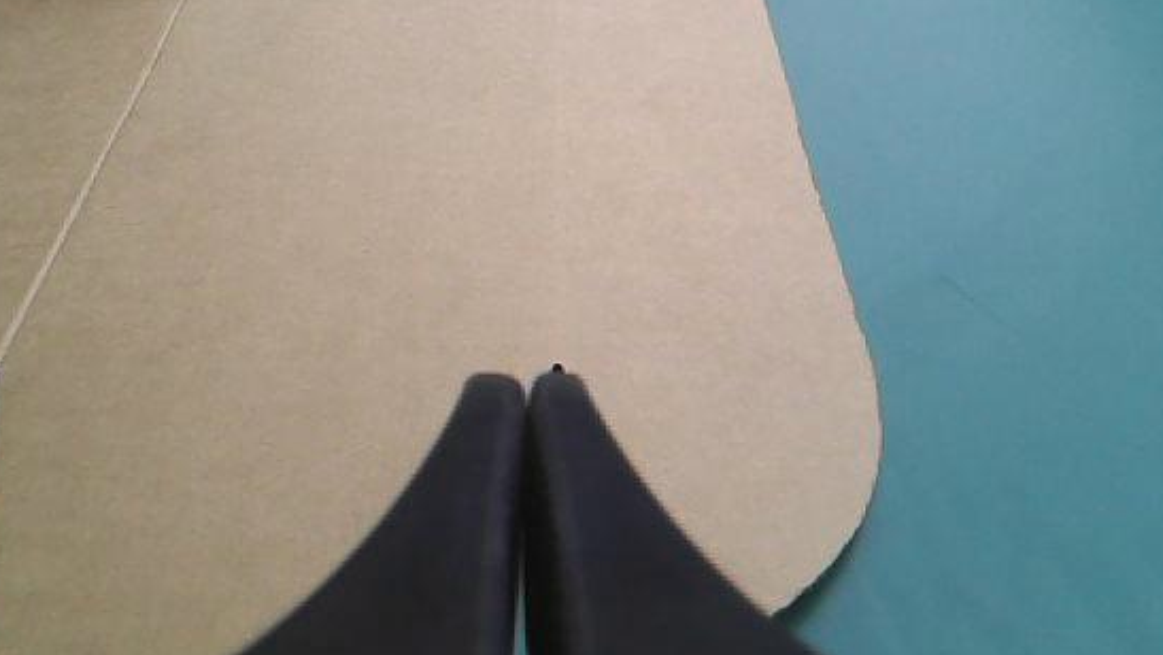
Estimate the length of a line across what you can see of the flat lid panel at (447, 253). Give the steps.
Actual size ≈ 28.1 cm
Edges: (38, 301), (821, 211)
Apparent size = √((821 − 38)² + (301 − 211)²) = 788 px
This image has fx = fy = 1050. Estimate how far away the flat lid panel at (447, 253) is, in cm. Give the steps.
Depth = focal length × actual size ÷ apparent size = 1050 × 28.1 ÷ 788 = 37.4 cm
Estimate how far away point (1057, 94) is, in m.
0.45
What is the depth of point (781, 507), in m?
0.30
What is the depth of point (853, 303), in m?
0.36
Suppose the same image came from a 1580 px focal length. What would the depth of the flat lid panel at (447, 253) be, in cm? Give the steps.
Depth = focal length × actual size ÷ apparent size = 1580 × 28.1 ÷ 788 = 56.3 cm
